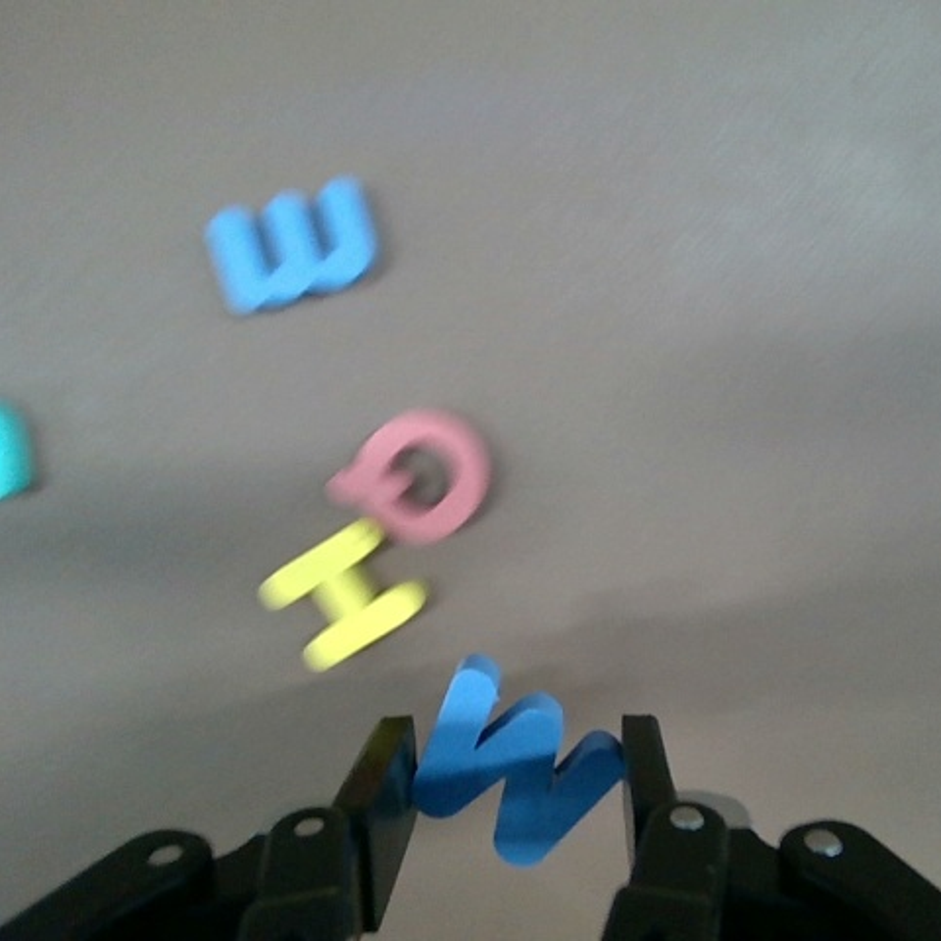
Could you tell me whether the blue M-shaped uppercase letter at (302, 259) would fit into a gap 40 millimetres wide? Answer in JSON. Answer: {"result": true}
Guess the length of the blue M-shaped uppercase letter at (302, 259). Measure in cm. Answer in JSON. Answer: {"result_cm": 3.9}
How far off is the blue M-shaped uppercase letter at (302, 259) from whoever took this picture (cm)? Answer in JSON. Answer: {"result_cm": 18.5}
